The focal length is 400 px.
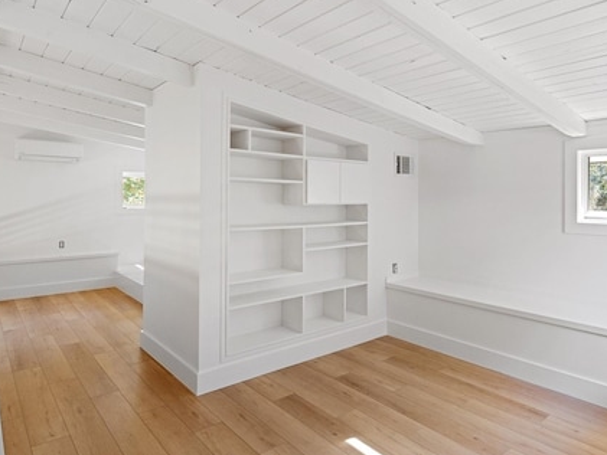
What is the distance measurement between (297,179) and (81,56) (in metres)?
1.75

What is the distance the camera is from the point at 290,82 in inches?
116

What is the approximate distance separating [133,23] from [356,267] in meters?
2.69

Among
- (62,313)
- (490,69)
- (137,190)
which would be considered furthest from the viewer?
(137,190)

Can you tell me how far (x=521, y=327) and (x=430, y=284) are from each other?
100cm

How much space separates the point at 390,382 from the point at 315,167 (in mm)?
1791

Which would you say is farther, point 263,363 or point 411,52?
point 263,363

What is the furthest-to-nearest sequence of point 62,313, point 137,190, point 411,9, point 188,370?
point 137,190 > point 62,313 > point 188,370 > point 411,9

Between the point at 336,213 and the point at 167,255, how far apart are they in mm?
1626

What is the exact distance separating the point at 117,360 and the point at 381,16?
321 centimetres

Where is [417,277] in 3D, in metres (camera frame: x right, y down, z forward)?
(1.22, 0.53, 4.24)

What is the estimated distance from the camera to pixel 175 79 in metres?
2.80

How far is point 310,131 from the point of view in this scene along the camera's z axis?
3523 millimetres

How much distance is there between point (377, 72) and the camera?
8.53ft

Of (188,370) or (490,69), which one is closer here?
(490,69)

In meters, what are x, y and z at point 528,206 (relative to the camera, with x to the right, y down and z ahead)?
(1.96, -0.18, 3.41)

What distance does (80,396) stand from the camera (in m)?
2.83

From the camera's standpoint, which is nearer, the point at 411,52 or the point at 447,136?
the point at 411,52

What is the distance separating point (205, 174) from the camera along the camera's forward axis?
2828 millimetres

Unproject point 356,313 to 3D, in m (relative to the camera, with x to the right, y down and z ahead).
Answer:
(0.53, 0.84, 3.93)

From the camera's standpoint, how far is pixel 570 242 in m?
3.16

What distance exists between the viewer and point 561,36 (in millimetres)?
1924

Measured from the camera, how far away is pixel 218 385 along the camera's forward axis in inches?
114
